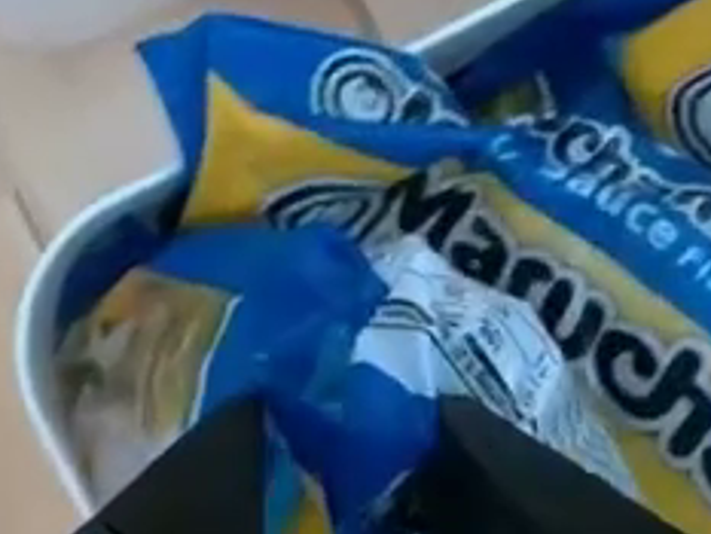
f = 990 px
Q: Tell me the distance from the viewpoint to pixel (260, 389). Answer in centimetres. A rough figure will do. Spell it out.
A: eleven centimetres
Q: Please report the distance between the lens and pixel (267, 309). Answer in centimetres. A rough figure will do. Spell it out.
A: twelve centimetres
Q: How far back from the blue packet at (611, 370) is pixel (550, 77) along the optical axis (centimetres)? A rough figure will do. Spell it out.
A: four centimetres
Q: What's the camera depth reading for pixel (83, 135) (centimetres)? A rough figure will do. Spell it out.
A: twenty-two centimetres
Q: Is pixel (291, 65) at less than 6 centimetres from the camera? True or false?
A: false
Q: how far between the blue packet at (611, 370) and pixel (572, 312)
Answer in centimetres. A rough figure will do. Spell it out.
A: one centimetre
